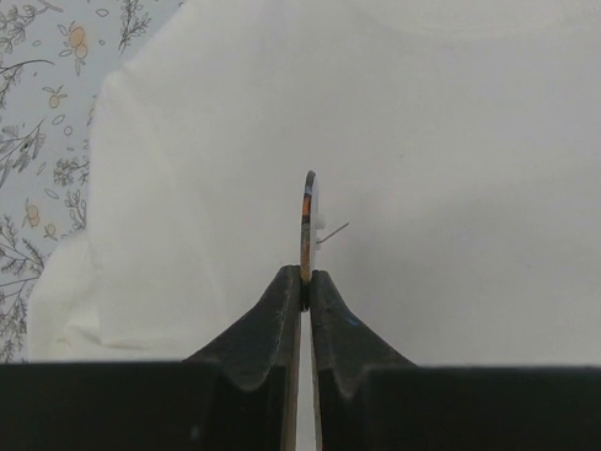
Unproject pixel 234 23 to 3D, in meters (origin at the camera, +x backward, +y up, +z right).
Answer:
(-0.247, 0.104, -0.034)

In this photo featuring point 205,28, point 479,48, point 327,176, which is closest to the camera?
point 479,48

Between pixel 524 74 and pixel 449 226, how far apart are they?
0.226 ft

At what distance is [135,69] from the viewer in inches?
10.73

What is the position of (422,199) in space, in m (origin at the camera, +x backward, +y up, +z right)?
(-0.211, 0.011, 0.054)

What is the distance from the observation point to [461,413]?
3.2 cm

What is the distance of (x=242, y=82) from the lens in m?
0.246

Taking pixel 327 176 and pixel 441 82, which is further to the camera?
pixel 327 176

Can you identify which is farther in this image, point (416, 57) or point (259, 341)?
point (416, 57)

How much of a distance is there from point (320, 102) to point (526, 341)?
13.9cm

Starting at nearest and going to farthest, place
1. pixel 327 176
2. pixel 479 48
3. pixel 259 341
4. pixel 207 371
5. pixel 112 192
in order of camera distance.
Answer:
pixel 207 371, pixel 259 341, pixel 479 48, pixel 327 176, pixel 112 192

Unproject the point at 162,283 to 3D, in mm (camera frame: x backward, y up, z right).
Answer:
(-271, -32, -77)

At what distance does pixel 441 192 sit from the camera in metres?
0.208

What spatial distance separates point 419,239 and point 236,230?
3.70 inches

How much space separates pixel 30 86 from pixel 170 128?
0.119m

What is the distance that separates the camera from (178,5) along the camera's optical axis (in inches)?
10.33

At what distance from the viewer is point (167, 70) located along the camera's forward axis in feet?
0.871

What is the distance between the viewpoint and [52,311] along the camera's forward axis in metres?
0.286

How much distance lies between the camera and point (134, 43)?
0.276 meters

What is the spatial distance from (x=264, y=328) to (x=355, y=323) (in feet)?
0.062

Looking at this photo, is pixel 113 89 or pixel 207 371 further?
pixel 113 89

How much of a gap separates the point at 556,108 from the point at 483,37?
42 millimetres

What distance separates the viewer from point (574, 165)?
7.33 inches
